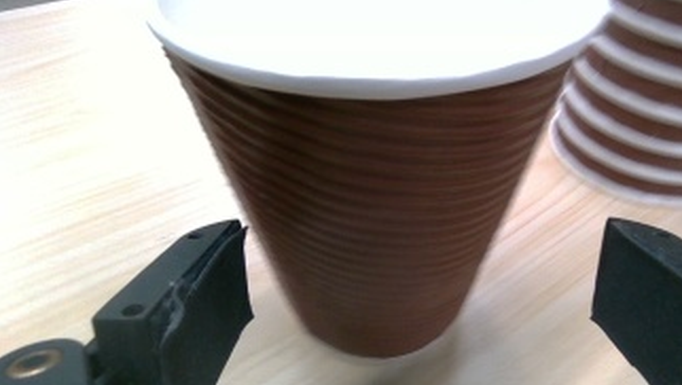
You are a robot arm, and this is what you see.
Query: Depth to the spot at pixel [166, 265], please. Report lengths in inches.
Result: 3.2
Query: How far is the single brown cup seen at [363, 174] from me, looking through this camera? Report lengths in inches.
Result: 3.3
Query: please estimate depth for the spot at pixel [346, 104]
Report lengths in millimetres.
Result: 73
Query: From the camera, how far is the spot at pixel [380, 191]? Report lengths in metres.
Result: 0.086
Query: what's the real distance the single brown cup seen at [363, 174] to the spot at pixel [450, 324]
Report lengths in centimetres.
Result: 9.1
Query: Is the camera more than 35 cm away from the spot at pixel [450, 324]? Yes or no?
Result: no
